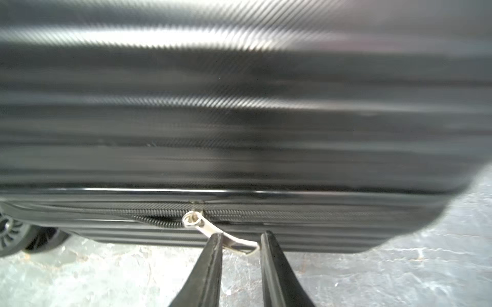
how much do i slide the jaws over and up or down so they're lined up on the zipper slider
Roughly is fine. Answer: Lining up the fingers on the zipper slider means moving them 0.03 m left and 0.01 m up.
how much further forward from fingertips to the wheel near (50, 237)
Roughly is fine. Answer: The remaining forward travel before the fingers are even with the wheel near (50, 237) is 0.07 m.
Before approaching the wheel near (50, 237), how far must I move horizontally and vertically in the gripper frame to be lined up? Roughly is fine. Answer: To line the gripper up with the wheel near (50, 237) in its own frame, it should move 0.22 m left and 0.08 m down.
